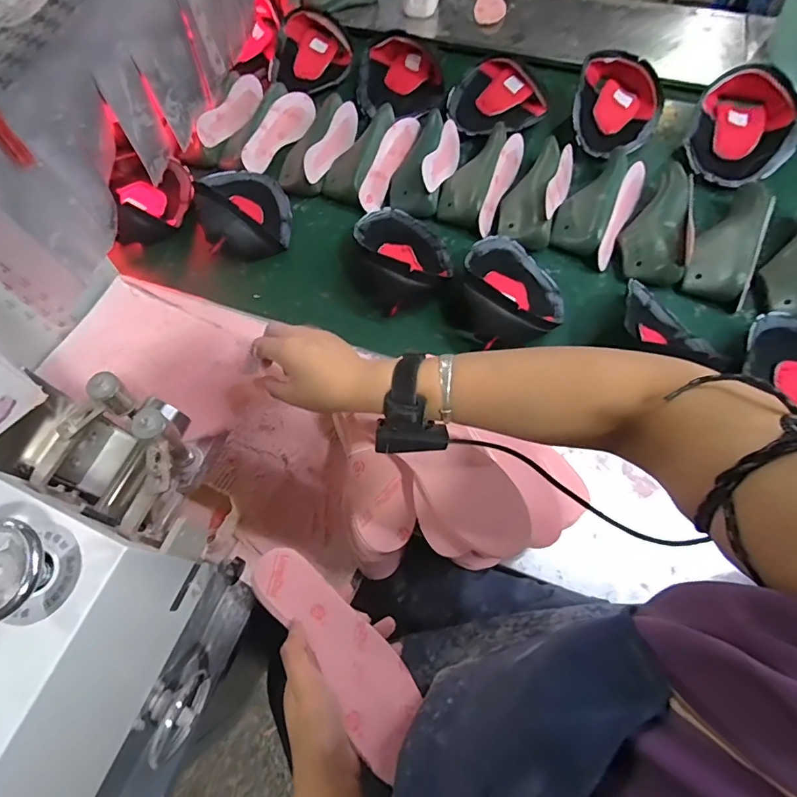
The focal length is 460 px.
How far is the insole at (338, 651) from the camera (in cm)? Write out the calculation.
Edges: (260, 557), (396, 768)
Actual size: about 23.0 cm
Size in the image = sqrt((396 - 260)^2 + (768 - 557)^2) = 251 px
Distance = focal length * actual size / size in the image = 460 * 23.0 / 251 = 42.2 cm
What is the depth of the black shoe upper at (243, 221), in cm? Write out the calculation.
Edges: (197, 216), (292, 216)
Actual size: about 16.5 cm
Size in the image = 292 - 197 = 95 px
Distance = focal length * actual size / size in the image = 460 * 16.5 / 95 = 79.9 cm
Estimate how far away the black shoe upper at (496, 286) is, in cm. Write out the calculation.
Edges: (444, 304), (563, 304)
Actual size: about 18.6 cm
Size in the image = 563 - 444 = 119 px
Distance = focal length * actual size / size in the image = 460 * 18.6 / 119 = 71.9 cm
